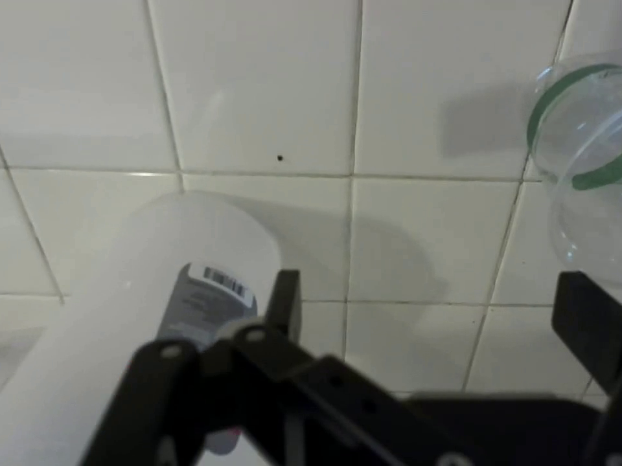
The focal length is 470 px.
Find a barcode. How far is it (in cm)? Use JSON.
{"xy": [214, 276], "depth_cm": 25.5}
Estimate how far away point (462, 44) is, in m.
0.262
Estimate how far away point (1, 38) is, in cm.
26.3
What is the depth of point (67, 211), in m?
0.329
